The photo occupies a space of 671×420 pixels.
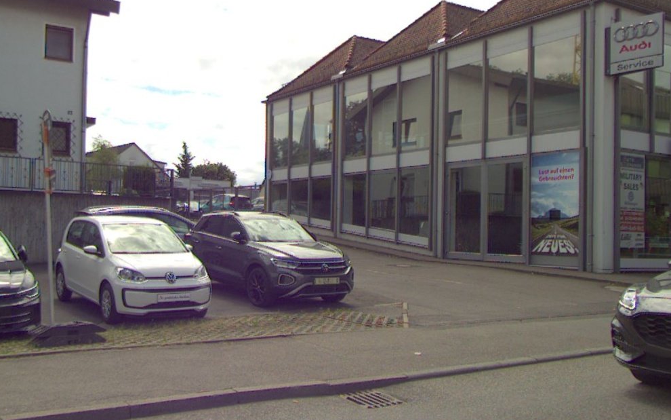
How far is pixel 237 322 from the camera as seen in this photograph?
27.5ft

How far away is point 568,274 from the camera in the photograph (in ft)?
52.0

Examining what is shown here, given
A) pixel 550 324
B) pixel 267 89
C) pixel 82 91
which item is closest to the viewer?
pixel 550 324

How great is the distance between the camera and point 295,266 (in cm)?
1112

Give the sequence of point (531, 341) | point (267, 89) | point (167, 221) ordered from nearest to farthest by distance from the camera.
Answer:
point (531, 341), point (167, 221), point (267, 89)

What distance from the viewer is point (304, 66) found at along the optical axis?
1109 inches

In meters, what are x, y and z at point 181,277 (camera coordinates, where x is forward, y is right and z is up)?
(9.66, -2.28, -0.96)

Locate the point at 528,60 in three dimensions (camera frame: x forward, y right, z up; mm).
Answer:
(19222, 5067, 3878)

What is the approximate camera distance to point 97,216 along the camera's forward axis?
33.1 feet

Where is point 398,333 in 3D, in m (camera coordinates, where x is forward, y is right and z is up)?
(8.49, 0.74, -1.46)

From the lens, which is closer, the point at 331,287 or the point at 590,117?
the point at 331,287

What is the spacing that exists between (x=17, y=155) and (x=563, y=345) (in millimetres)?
16073

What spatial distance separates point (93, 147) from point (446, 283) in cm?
6266

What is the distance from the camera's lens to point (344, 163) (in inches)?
990

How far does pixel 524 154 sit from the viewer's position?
62.8 ft

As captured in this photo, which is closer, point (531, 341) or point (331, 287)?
point (531, 341)

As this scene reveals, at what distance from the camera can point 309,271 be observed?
11.1 m

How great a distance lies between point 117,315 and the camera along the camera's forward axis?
891cm

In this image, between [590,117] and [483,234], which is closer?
[590,117]

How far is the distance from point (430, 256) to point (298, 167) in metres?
9.65

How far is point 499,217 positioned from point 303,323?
22.8 meters

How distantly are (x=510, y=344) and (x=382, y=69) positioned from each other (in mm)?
16682

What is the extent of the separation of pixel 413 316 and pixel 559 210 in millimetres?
9859
